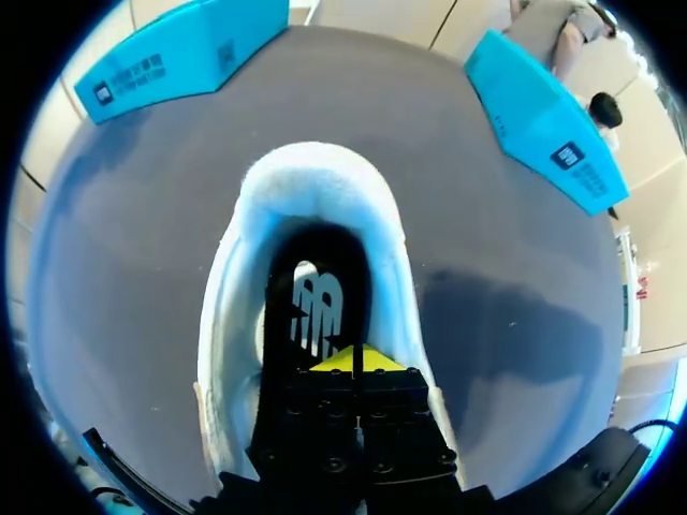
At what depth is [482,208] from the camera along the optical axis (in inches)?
8.41

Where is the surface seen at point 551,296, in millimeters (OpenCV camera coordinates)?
(250, 42, 213)

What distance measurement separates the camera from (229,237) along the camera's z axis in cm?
6.8

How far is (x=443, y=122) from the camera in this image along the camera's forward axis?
0.240 metres

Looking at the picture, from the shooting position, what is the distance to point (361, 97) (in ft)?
0.726

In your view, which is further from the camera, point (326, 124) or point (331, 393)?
point (326, 124)

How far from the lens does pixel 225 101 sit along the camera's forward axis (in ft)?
0.607

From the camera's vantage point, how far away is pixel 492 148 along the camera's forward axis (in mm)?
251

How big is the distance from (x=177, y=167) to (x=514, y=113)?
43.2 centimetres

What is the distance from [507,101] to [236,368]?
1.429ft

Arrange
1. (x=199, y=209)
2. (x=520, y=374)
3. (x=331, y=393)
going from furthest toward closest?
(x=520, y=374)
(x=199, y=209)
(x=331, y=393)

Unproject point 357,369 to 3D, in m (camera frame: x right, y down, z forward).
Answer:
(0.000, 0.042, 0.083)

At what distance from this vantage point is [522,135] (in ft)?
0.706

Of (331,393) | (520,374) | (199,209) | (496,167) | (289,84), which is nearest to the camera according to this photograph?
(331,393)

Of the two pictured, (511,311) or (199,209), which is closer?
(199,209)

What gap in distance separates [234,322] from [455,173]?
0.795 ft

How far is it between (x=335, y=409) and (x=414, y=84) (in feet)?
1.266

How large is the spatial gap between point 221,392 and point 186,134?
0.848ft

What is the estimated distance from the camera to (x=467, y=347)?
0.569ft

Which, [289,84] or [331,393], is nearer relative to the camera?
[331,393]

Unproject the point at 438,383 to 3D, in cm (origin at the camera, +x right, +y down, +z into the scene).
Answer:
(6.6, 9.9, 16.1)

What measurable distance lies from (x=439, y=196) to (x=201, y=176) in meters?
0.229

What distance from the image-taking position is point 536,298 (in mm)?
205
